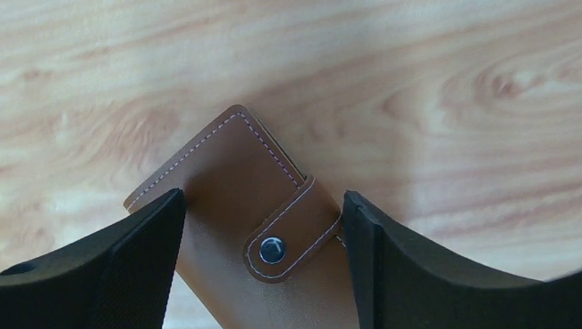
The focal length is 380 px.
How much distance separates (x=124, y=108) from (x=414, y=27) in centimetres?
13.7

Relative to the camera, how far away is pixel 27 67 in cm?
18.5

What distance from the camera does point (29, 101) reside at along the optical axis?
18.7 centimetres

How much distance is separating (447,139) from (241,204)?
90mm

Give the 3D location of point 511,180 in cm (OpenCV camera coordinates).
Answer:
(9.1, 0.6, 16.1)

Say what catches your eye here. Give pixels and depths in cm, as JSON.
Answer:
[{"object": "brown leather card holder", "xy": [231, 164], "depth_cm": 14.6}]

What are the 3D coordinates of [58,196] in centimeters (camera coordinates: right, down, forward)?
(-12.0, 1.6, 19.3)

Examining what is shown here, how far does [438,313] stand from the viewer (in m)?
0.06

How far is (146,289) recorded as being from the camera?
0.348ft

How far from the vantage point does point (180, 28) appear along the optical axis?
0.561 feet

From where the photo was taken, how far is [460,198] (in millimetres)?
165

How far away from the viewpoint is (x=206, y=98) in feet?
0.57

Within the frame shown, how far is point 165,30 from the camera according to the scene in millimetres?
172

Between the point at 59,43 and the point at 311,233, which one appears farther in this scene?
the point at 59,43

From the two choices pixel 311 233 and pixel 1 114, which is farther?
pixel 1 114

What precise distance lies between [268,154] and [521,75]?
107 mm

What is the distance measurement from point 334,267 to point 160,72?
0.12 metres
